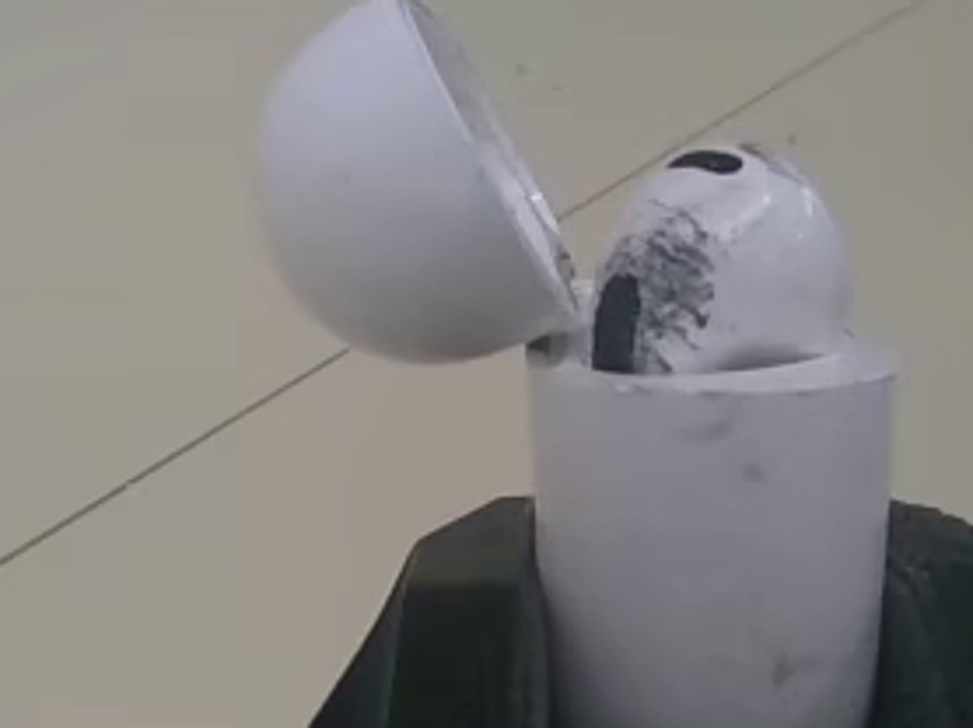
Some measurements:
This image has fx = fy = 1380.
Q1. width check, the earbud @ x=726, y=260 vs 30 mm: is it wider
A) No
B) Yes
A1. A

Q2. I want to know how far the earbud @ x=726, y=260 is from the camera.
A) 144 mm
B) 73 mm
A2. B

